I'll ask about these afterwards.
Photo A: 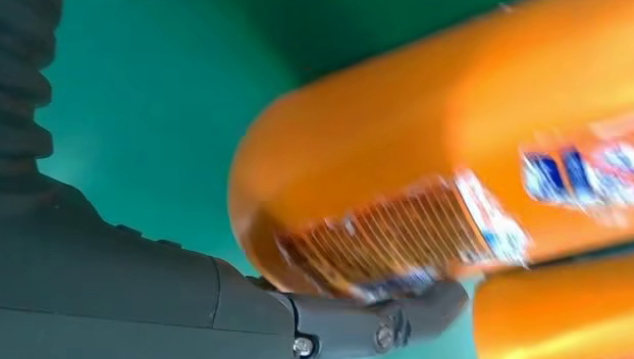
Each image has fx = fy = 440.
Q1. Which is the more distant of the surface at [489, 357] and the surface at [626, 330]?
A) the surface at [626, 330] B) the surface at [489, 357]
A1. B

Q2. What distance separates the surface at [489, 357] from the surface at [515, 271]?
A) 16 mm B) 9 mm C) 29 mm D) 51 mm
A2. D

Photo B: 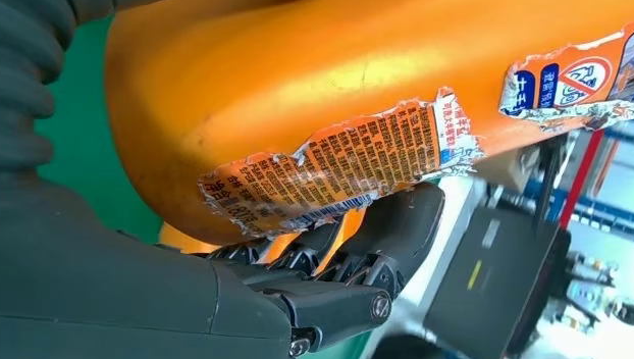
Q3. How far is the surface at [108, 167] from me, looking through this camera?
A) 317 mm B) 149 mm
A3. A

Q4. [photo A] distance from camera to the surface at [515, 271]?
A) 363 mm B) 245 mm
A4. B

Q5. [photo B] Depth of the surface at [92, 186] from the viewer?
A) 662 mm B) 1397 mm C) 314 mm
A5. C

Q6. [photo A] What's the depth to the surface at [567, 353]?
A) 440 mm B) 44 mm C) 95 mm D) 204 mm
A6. D

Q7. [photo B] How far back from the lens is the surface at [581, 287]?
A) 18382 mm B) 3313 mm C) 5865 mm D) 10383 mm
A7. B

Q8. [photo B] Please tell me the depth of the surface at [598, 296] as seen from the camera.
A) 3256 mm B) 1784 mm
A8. A

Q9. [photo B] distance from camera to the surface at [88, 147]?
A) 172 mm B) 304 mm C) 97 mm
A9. B

